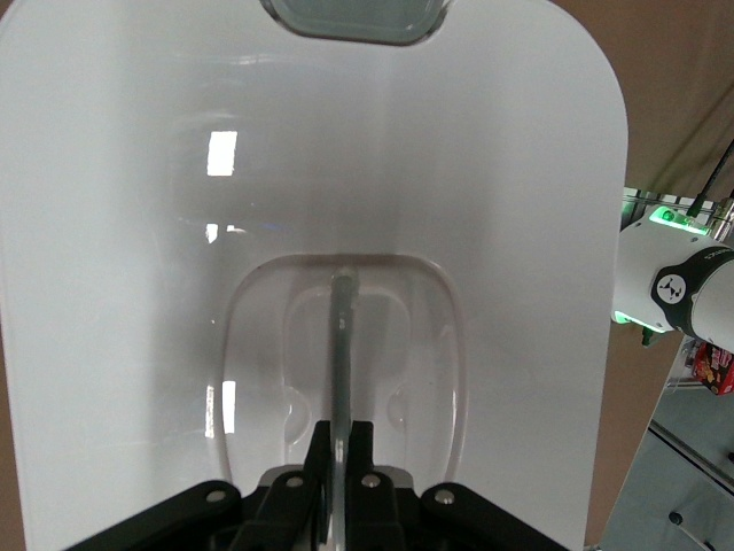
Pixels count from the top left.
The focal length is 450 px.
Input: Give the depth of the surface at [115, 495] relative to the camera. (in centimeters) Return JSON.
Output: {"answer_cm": 18.3}
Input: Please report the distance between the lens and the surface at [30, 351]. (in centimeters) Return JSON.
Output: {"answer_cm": 16.9}
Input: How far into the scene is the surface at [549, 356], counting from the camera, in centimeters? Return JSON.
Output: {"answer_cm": 21.1}
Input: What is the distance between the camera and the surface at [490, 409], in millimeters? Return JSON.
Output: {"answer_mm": 211}
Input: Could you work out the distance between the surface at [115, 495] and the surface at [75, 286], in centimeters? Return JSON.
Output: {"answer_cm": 8.8}
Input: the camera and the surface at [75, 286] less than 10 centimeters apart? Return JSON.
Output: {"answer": false}
